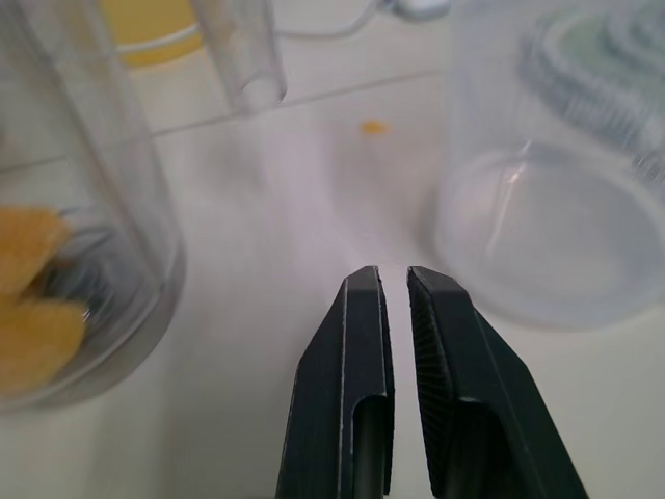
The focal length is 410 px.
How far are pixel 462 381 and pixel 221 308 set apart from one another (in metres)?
0.116

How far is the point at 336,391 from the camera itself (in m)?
0.061

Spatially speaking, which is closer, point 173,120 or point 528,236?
point 528,236

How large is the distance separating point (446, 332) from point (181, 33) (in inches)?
13.04

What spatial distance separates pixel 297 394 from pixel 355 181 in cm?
15.0

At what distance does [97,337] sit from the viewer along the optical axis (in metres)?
0.153

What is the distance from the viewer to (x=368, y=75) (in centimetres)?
26.0

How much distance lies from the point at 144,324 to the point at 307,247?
0.071 m

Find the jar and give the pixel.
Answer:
(84, 198)

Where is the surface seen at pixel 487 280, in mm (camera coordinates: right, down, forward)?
(62, 11, 158)

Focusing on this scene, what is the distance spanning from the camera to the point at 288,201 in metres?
0.195

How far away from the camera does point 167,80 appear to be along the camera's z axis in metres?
0.276

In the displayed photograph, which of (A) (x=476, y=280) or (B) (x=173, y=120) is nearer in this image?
(A) (x=476, y=280)

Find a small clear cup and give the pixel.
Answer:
(539, 230)

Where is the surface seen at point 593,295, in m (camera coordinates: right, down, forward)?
(0.098, 0.016, 0.150)

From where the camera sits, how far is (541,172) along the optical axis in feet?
0.634

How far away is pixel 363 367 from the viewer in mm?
63

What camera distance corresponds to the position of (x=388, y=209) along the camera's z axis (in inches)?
7.35
